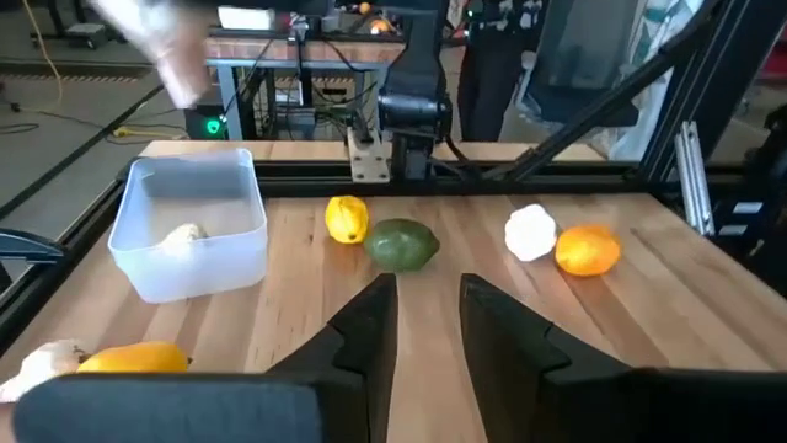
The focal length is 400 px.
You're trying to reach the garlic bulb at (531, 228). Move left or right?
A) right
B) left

A

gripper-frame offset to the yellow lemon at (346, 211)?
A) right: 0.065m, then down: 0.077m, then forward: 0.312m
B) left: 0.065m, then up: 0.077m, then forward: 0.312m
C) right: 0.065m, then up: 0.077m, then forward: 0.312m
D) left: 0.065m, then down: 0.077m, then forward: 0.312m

D

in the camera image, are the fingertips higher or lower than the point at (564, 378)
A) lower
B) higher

B

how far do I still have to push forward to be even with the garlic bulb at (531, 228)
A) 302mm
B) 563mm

A

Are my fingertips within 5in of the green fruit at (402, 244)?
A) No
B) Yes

A

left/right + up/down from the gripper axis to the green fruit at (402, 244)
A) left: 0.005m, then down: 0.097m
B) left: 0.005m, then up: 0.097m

A

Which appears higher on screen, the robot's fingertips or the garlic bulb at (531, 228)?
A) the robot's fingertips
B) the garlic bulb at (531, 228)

B

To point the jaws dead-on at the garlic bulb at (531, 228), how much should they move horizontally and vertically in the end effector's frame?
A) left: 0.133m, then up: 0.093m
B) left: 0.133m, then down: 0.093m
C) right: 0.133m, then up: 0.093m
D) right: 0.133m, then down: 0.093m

D

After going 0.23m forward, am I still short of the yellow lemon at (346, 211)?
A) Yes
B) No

A

